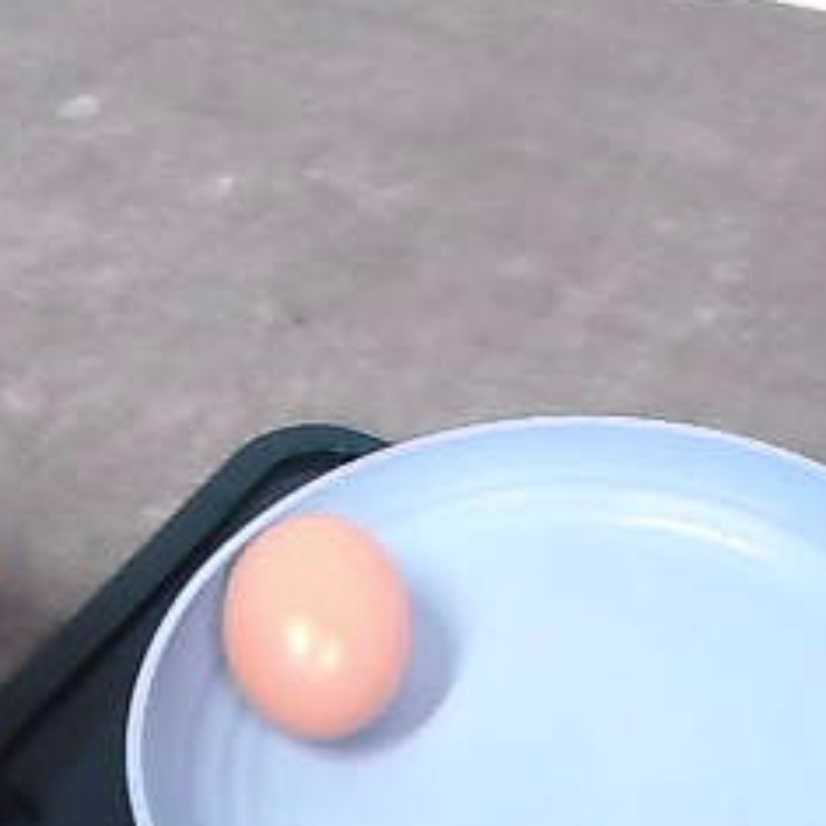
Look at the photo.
What's the depth of the light-blue plate at (715,747) in this frame (mm)? Number only. 364
What's the depth of the pinkish-tan egg at (316,617) in this frame (mm)? Number only. 346
The pinkish-tan egg at (316,617) less wide than 97 millimeters? Yes
What's the straight distance from the pinkish-tan egg at (316,617) over to the light-blue plate at (715,747) (mm)? Number only. 96
